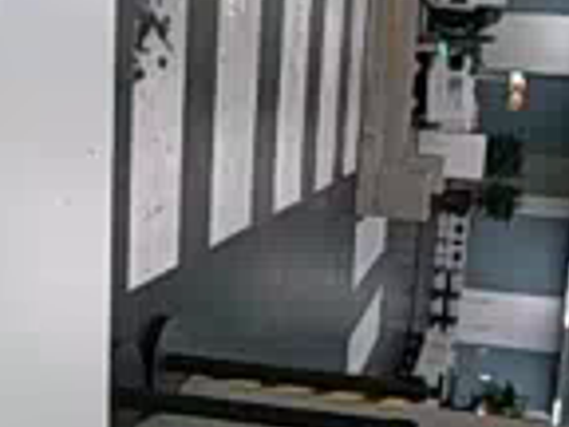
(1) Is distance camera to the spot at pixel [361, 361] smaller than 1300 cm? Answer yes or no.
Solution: Yes.
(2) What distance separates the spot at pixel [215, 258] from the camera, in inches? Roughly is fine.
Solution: 133 in.
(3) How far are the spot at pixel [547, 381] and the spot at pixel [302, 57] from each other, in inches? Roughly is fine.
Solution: 370 in.
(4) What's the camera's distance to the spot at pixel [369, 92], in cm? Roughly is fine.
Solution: 673 cm.
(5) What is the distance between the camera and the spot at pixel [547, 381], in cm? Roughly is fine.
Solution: 1240 cm.
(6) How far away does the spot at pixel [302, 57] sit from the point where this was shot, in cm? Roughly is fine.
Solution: 443 cm.
